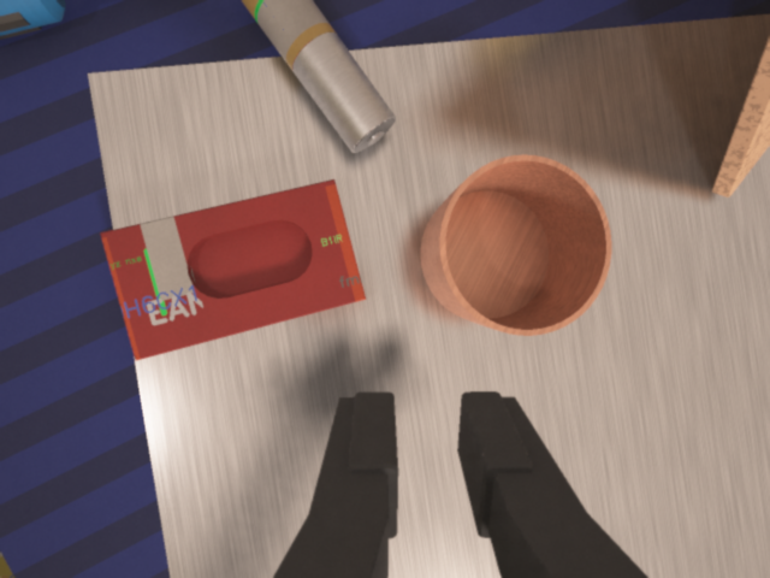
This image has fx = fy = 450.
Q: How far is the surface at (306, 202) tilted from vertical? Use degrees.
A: 90 deg
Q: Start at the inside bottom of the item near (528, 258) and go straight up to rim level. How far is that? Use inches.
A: 1.2 inches
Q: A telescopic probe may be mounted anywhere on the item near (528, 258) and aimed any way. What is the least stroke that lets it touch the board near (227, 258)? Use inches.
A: 0.9 inches
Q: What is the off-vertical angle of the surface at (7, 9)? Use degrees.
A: 34 deg
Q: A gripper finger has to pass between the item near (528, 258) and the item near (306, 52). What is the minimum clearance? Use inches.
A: 1.2 inches
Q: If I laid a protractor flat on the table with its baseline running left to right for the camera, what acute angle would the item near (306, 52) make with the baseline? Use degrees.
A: 53 deg
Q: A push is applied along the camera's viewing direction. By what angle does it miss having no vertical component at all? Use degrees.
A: 83 deg
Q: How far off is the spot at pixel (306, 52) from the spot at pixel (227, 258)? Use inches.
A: 2.7 inches
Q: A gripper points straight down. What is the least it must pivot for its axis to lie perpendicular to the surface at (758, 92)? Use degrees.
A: 90 deg
